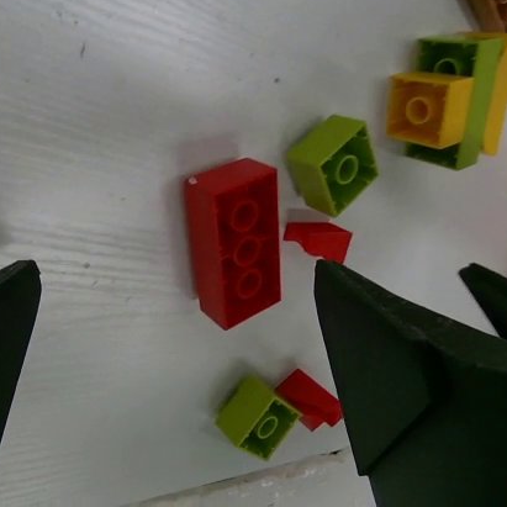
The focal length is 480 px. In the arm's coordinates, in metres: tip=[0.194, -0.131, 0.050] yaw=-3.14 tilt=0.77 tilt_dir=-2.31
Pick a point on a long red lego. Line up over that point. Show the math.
Long red lego: at (231, 199)
Spot straight below the gripper: (116, 230)
Gap right in the image ~ 0.039 m
Gap up in the image ~ 0.010 m
Image right, in the arm's axes = (cos(yaw), sin(yaw)) = (cos(-3.14), sin(-3.14)) = (-1.000, -0.002)
Image up, in the arm's axes = (-sin(yaw), cos(yaw)) = (0.002, -1.000)
Move = gap right * image right + gap up * image up = 0.039 * (-1.000, -0.002) + 0.010 * (0.002, -1.000) = (-0.039, -0.010) m
Goal = tip + move = (0.194, -0.131) + (-0.039, -0.010) = (0.155, -0.141) m
Length of the move = sqrt((-0.039)**2 + (-0.010)**2) = 0.040 m
Already lined up (within 0.02 m)? 0.040 >= 0.02, so no
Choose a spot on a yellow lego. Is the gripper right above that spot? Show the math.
Yellow lego: at (428, 103)
Spot straight below the gripper: (116, 230)
Gap right in the image ~ 0.153 m
Gap up in the image ~ 0.040 m
Image right, in the arm's axes = (cos(yaw), sin(yaw)) = (cos(-3.14), sin(-3.14)) = (-1.000, -0.002)
Image up, in the arm's axes = (-sin(yaw), cos(yaw)) = (0.002, -1.000)
Move = gap right * image right + gap up * image up = 0.153 * (-1.000, -0.002) + 0.040 * (0.002, -1.000) = (-0.153, -0.040) m
Goal = tip + move = (0.194, -0.131) + (-0.153, -0.040) = (0.041, -0.171) m
Length of the move = sqrt((-0.153)**2 + (-0.040)**2) = 0.158 m
Lined up (within 0.02 m)? 0.158 >= 0.02, so no
